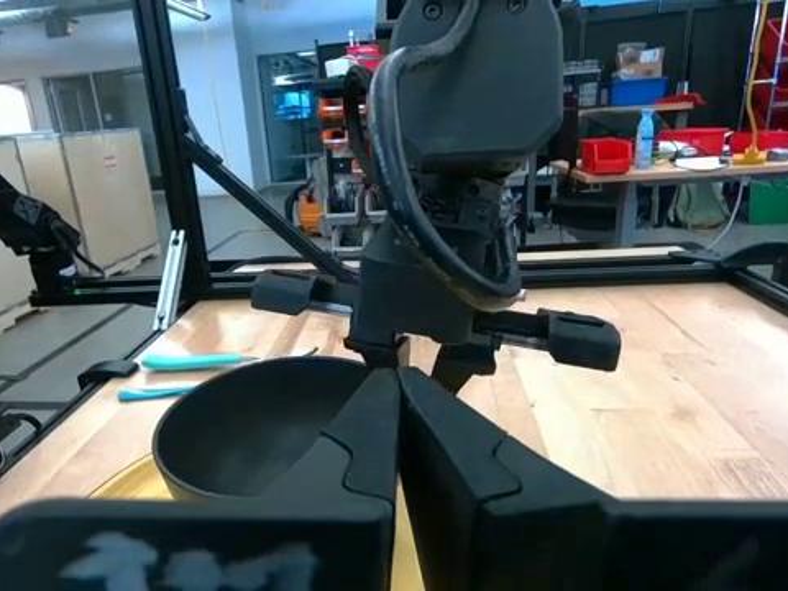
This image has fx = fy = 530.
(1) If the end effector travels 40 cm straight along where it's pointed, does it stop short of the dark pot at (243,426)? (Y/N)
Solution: N
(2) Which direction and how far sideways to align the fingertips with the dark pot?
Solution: Left: 7.6 cm
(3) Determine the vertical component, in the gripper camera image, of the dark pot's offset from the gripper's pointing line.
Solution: Down: 14.5 cm
